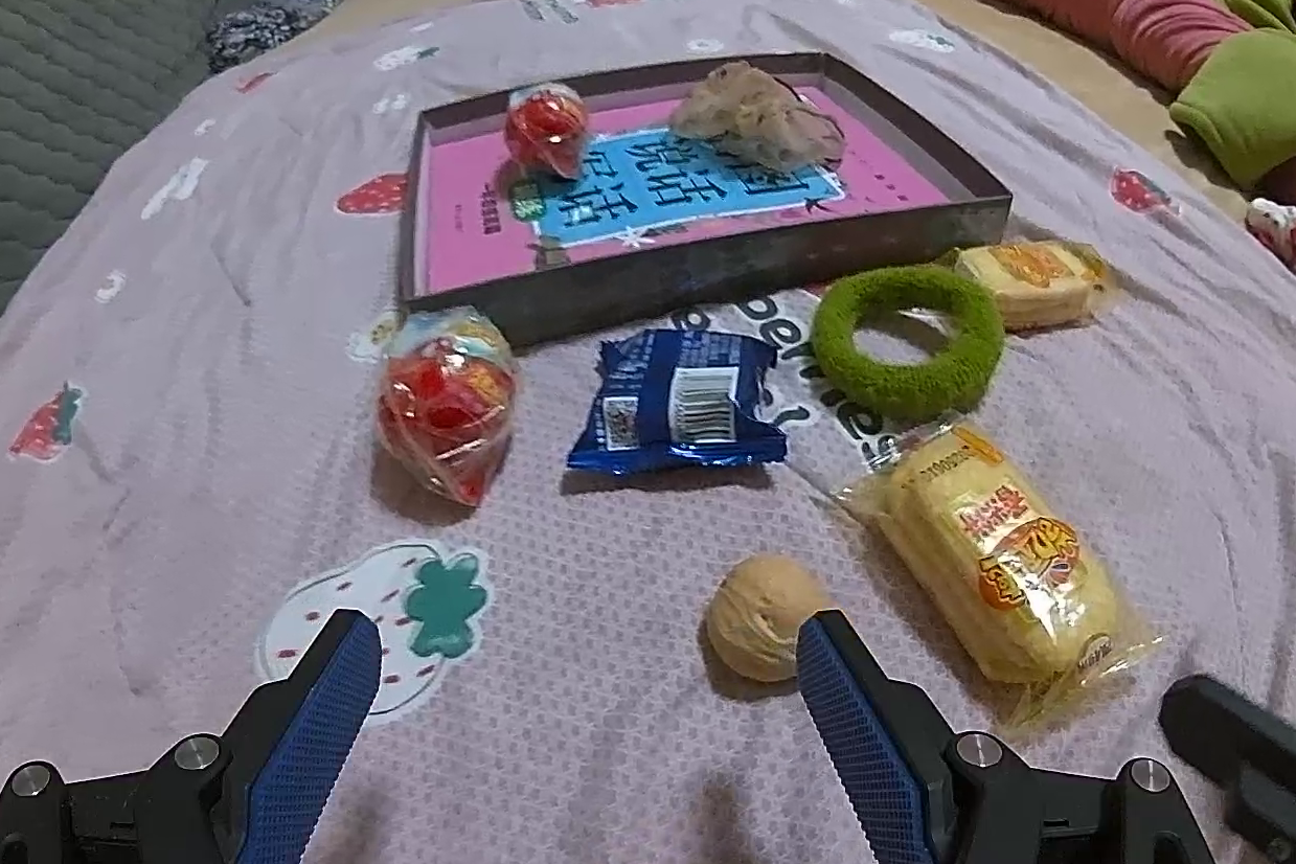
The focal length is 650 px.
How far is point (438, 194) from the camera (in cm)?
36.6
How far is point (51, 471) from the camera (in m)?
0.24
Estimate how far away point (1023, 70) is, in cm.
43.6
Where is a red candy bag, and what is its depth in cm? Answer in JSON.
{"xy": [450, 368], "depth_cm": 20.3}
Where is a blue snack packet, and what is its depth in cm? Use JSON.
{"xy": [677, 396], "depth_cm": 21.0}
